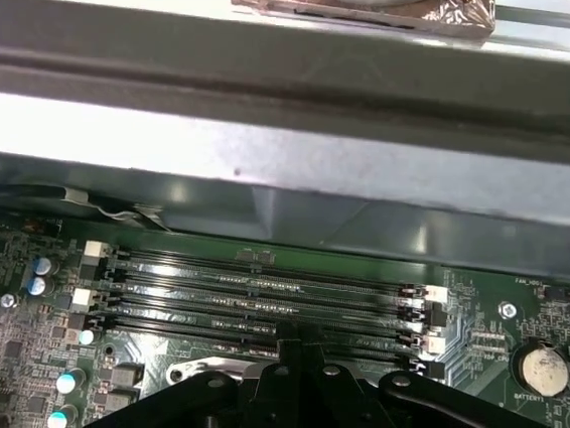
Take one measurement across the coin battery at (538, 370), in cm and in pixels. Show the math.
Physical span ≈ 2.2 cm
Edges: (529, 390), (551, 345)
Span in pixels = sqrt((551 - 529)^2 + (390 - 345)^2) = 50 px
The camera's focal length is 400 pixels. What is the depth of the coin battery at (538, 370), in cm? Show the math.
Distance = focal length * physical span / span in pixels = 400 * 2.2 / 50 = 17.6 cm
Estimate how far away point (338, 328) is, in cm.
18.1
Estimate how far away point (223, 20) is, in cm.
4.5
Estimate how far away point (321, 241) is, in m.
0.17
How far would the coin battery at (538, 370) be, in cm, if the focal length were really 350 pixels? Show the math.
Distance = focal length * physical span / span in pixels = 350 * 2.2 / 50 = 15.4 cm
